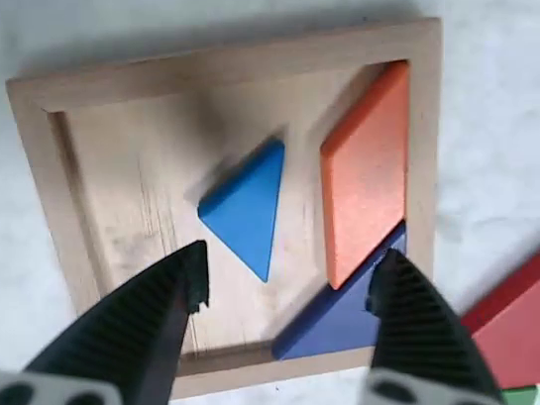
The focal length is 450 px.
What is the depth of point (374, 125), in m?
0.136
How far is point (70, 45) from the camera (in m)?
0.123
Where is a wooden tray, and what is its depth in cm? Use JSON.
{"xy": [204, 64], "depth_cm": 12.7}
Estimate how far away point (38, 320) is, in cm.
15.7
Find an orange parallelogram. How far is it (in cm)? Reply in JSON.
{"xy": [363, 173], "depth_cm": 14.3}
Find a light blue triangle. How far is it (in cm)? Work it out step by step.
Location: (248, 209)
Endpoints: (199, 200), (277, 210)
Size in pixels = √((277 - 199)² + (210 - 200)²) = 79 px
Real size ≈ 2.6 cm
Distance from the camera = focal length · real size / size in pixels = 450 · 2.6 / 79 = 14.8 cm
